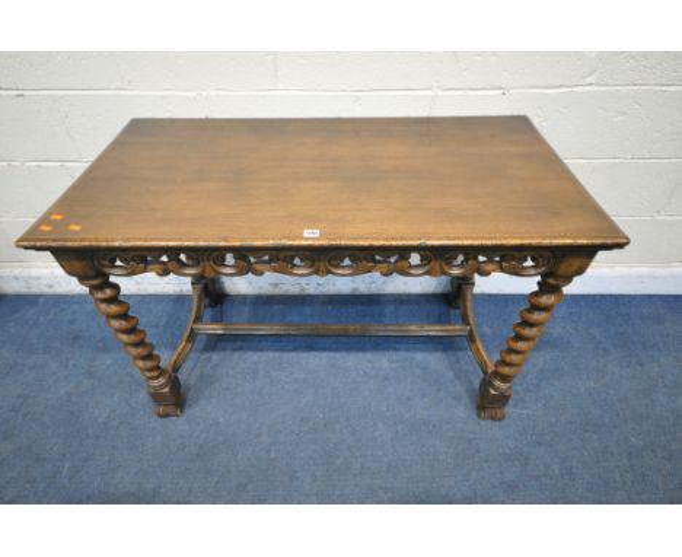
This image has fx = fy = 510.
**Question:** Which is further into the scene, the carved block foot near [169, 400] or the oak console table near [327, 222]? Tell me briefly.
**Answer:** My answer is the carved block foot.

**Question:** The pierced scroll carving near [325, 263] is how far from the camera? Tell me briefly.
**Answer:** 1.18 metres.

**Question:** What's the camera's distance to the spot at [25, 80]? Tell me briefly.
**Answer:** Depth: 1.58 metres.

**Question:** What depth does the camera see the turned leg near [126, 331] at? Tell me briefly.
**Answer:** 1.39 metres or so.

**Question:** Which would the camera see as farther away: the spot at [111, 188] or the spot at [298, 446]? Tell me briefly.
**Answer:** It's the spot at [298, 446].

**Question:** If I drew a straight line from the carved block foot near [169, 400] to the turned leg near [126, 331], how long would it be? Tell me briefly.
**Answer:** 0.35 metres or so.

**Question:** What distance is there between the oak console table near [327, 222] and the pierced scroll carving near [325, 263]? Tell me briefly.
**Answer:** Roughly 0.10 metres in a straight line.

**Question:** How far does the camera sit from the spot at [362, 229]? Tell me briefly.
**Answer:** Its depth is about 1.12 metres.

